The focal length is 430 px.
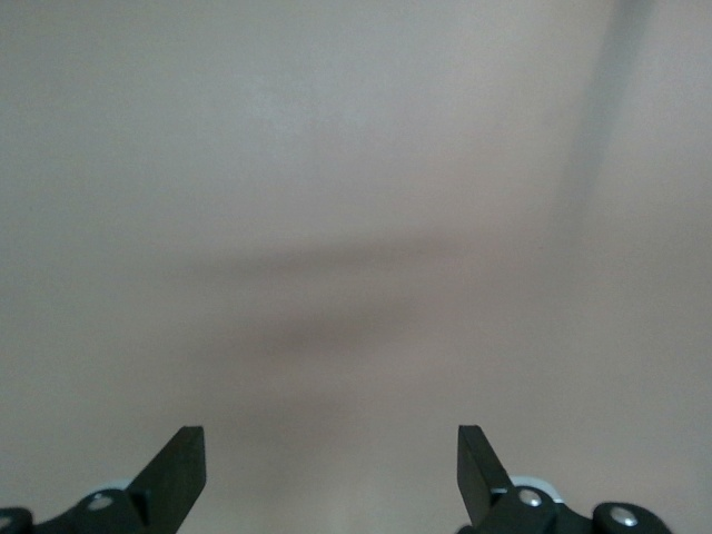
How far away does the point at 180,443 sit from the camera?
0.445 ft

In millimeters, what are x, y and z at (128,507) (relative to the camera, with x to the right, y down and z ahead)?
(-54, 56, 101)

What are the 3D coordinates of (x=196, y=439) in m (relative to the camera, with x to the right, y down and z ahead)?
(-0.055, 0.057, 0.144)

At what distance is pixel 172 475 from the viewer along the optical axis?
12.6 cm

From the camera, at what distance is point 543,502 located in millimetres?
102

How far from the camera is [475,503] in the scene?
0.126m

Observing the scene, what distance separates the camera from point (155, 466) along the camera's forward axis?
122 millimetres

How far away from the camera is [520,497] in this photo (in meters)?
0.104

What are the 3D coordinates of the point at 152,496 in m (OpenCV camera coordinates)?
(-0.055, 0.060, 0.114)

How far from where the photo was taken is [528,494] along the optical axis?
0.344 feet

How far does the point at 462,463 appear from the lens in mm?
143

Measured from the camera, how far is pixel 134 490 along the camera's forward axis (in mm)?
113
